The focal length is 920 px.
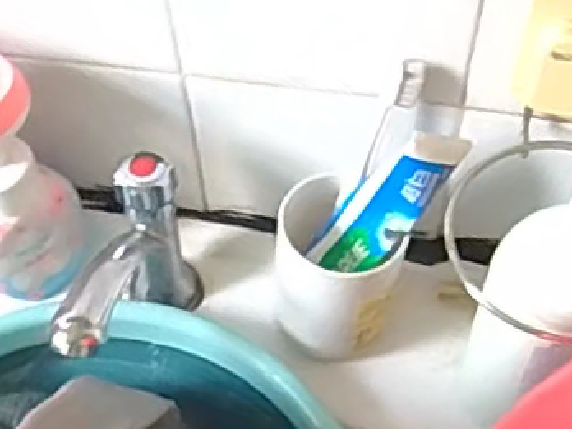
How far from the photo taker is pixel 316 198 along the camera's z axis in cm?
53.5

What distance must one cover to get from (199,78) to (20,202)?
12.8 cm

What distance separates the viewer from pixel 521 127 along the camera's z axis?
48.2 cm

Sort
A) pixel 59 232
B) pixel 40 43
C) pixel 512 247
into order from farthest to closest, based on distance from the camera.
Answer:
pixel 59 232 → pixel 40 43 → pixel 512 247

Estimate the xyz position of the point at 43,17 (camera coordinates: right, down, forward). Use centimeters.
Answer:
(-13.3, -10.8, 50.0)

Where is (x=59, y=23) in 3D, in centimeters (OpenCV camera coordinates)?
(-12.4, -10.5, 50.2)

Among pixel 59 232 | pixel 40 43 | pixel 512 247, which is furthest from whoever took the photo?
pixel 59 232

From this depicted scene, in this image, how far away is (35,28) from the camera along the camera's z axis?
50.5cm

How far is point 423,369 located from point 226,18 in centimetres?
24.7

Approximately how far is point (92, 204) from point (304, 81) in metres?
0.187

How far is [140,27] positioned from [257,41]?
0.063m

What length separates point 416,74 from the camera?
0.461m

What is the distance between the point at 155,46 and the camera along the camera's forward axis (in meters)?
0.497

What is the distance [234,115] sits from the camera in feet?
1.767

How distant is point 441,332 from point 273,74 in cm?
19.8

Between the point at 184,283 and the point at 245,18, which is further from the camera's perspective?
the point at 184,283

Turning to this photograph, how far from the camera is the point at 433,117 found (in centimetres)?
50.5

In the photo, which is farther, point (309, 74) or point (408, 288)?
point (408, 288)

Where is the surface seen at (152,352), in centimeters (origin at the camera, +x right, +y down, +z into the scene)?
(-8.3, 8.5, 56.2)

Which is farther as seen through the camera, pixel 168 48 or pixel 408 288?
pixel 408 288

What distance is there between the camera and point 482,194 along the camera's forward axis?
52.3cm

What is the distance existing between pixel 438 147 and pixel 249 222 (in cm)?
19.5

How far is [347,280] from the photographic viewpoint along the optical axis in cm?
50.8
